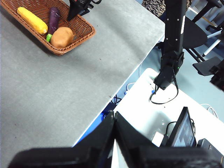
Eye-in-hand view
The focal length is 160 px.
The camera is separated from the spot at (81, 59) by 57 centimeters.
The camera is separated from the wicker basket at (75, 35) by 60 centimeters.
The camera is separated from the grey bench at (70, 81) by 51 centimeters.
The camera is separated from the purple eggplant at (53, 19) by 57 centimeters.
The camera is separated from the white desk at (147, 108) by 57 centimeters.
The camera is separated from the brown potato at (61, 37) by 52 centimeters.
